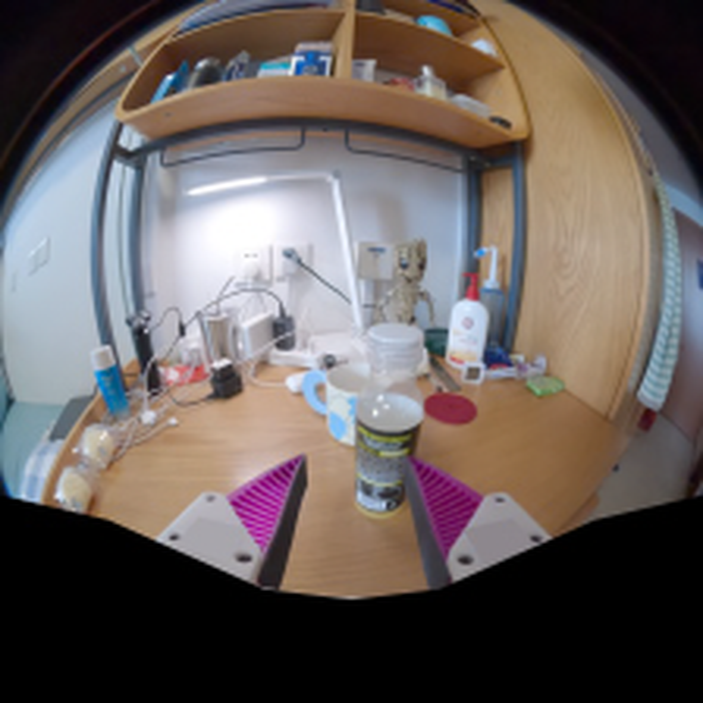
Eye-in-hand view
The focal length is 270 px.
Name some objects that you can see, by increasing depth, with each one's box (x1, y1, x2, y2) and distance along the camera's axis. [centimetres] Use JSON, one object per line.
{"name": "clear plastic jar", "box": [355, 323, 424, 515], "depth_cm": 18.7}
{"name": "white and blue mug", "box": [301, 364, 370, 446], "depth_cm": 31.9}
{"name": "black bottle", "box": [126, 311, 160, 392], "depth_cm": 37.1}
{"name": "red round coaster", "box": [424, 392, 477, 424], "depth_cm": 41.9}
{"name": "black power adapter", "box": [210, 358, 242, 399], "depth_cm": 42.6}
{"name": "green packet", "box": [527, 377, 565, 395], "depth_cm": 44.5}
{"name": "white computer mouse", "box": [286, 370, 308, 392], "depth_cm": 46.2}
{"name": "white pump bottle", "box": [446, 273, 490, 367], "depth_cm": 49.6}
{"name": "wooden Groot figurine", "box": [373, 239, 433, 323], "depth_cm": 51.1}
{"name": "black power adapter", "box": [273, 314, 295, 352], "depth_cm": 53.6}

